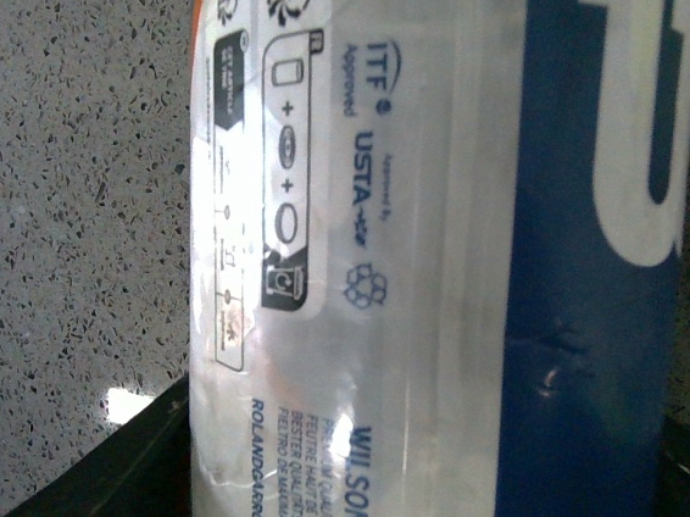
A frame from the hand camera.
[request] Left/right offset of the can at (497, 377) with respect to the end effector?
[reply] 0.010 m to the right or so.
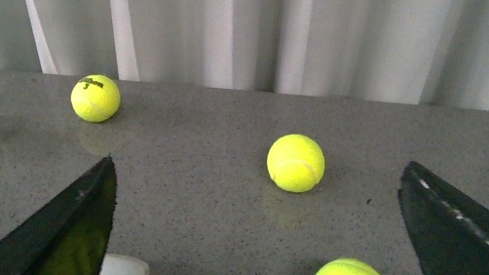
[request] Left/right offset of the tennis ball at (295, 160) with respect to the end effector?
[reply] 0.078 m to the right or so.
